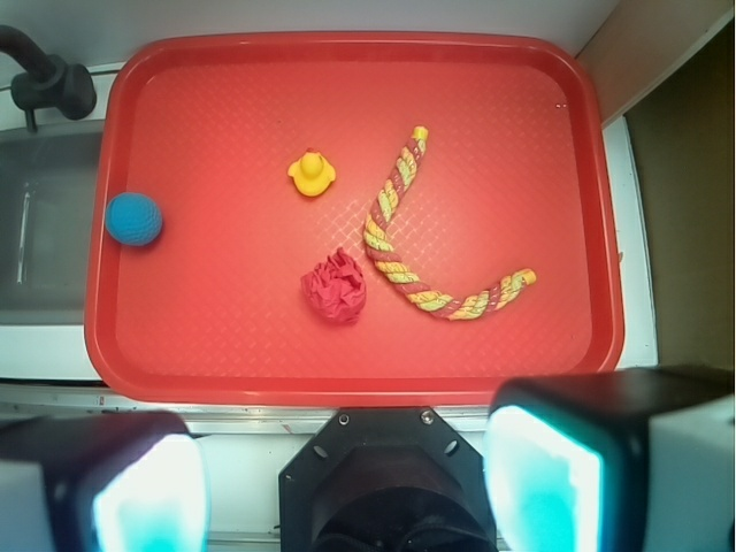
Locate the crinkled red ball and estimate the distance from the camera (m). (335, 288), 0.258m
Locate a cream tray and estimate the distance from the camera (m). cream tray not found
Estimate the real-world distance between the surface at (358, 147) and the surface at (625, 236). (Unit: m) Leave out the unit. 0.229
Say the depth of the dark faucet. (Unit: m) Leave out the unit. 0.282
